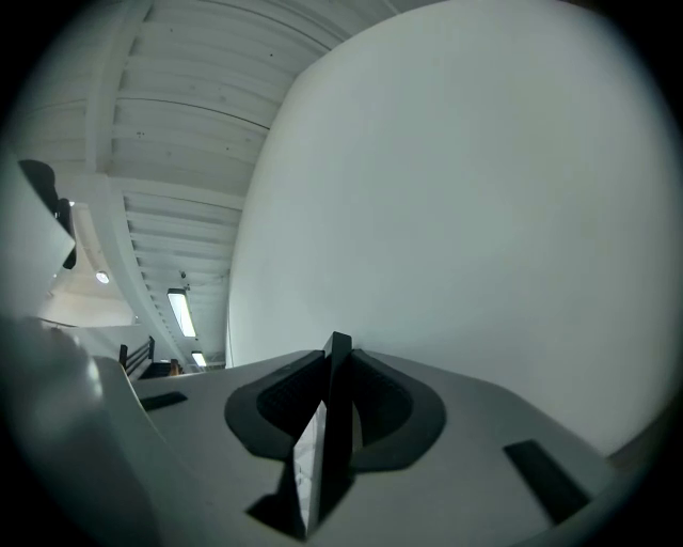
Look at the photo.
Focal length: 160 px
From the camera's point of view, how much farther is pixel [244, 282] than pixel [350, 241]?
About 0.515 meters

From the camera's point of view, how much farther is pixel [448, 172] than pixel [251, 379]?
About 0.022 meters

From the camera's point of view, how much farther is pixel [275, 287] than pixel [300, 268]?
About 0.079 meters

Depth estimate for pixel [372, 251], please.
About 0.128 meters

